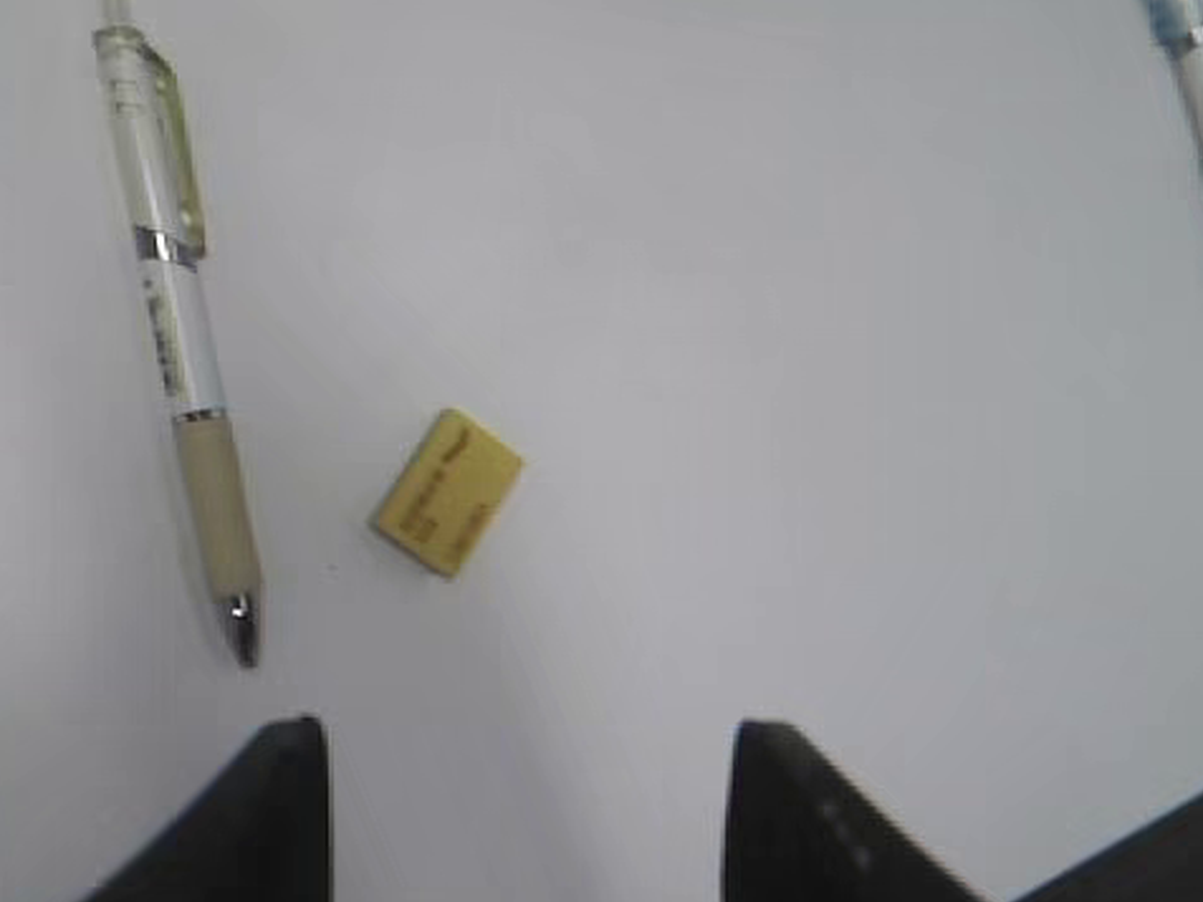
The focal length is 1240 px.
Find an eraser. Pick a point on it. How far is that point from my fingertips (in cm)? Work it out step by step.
Where the fingertips would meet: at (523, 803), depth ≈ 12.0 cm
Eraser: at (446, 488), depth ≈ 27.2 cm
Forward = object depth − fingertip depth = 27.2 − 12.0 = 15.2 cm
Right of the fingertips ≈ -1.4 cm
Down from the fingertips ≈ -2.9 cm
Straight-line distance = √(forward² + right² + down²) = √(15.2² + (-1.4)² + (-2.9)²) = 15.5 cm
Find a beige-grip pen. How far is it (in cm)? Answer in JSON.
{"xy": [178, 334], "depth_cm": 25.7}
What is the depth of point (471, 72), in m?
0.29
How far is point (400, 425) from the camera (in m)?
0.28
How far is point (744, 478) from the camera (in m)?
0.31
